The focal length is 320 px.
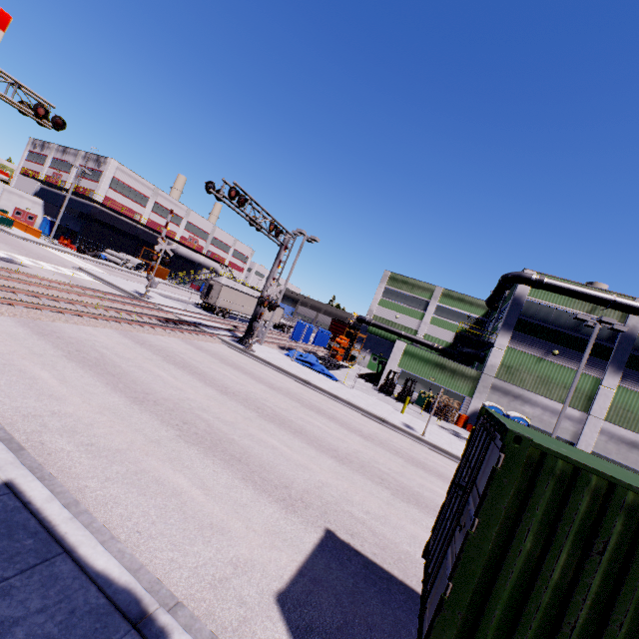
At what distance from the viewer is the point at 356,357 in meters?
46.9

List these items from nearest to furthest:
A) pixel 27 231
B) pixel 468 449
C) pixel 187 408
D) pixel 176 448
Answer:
1. pixel 468 449
2. pixel 176 448
3. pixel 187 408
4. pixel 27 231

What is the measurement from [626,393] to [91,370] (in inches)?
1359

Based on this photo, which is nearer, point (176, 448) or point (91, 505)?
point (91, 505)

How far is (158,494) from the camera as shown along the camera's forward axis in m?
5.61

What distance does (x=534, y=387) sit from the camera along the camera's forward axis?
26969 mm

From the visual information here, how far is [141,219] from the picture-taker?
5675 centimetres

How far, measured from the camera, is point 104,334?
43.5ft

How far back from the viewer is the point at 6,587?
316 centimetres

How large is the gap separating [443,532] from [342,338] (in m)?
37.5

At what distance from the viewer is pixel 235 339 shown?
939 inches

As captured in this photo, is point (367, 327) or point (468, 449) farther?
point (367, 327)

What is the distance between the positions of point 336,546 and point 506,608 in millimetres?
4094

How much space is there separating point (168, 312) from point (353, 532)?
70.1 feet

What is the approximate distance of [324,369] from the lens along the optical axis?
84.2 feet

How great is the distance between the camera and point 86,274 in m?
27.8

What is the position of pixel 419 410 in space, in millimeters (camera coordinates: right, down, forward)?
(8583, 7814, 27328)

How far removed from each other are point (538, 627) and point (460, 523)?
95 cm

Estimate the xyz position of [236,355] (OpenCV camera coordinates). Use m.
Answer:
(-5.15, 2.25, 19.73)

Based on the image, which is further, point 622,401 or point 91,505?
point 622,401

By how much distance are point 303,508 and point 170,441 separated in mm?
3382

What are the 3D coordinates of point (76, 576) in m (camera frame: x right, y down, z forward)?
(-2.68, 2.83, 3.52)

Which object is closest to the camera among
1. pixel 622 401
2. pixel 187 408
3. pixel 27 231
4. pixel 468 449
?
pixel 468 449
